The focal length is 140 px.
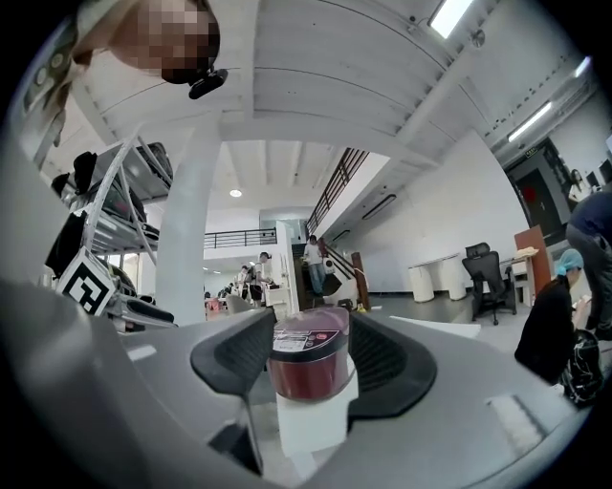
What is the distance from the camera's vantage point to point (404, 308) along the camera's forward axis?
7.476ft

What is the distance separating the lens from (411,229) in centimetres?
288.0

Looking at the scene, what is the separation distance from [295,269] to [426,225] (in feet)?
9.386

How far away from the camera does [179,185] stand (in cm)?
76.5

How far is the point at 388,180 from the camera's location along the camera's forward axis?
2.757 meters

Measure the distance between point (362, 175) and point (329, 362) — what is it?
2.930m

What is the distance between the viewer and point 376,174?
7.247 feet

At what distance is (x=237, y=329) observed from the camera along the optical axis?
6.2 cm

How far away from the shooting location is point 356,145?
5.323 feet

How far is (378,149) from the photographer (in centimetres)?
169.3

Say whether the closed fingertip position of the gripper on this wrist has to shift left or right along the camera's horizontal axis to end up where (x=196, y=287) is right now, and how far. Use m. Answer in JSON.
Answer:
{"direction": "left", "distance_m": 0.732}

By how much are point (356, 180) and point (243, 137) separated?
7.431ft

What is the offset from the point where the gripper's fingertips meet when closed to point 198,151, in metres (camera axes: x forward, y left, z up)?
(0.773, 0.890, 0.771)

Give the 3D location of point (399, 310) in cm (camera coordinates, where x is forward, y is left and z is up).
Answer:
(225.9, -166.3, -131.8)

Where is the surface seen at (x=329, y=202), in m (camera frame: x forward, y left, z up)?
(4.459, -0.631, 1.181)

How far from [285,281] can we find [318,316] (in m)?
2.601

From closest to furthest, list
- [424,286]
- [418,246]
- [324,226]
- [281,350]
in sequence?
1. [281,350]
2. [424,286]
3. [418,246]
4. [324,226]

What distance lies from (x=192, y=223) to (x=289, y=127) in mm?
1339

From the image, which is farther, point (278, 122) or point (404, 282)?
point (404, 282)

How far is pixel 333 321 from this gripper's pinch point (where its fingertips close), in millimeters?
322

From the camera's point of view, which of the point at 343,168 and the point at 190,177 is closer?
the point at 190,177

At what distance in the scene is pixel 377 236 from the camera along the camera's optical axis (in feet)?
13.126

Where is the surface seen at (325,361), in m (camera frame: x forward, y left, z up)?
(0.264, -0.036, -0.272)

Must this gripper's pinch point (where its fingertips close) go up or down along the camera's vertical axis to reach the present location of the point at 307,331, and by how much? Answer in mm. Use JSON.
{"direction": "down", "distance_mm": 181}

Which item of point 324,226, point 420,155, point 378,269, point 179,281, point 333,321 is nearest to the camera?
point 333,321

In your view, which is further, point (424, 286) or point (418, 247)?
point (418, 247)

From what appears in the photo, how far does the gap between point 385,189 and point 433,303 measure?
2606 millimetres
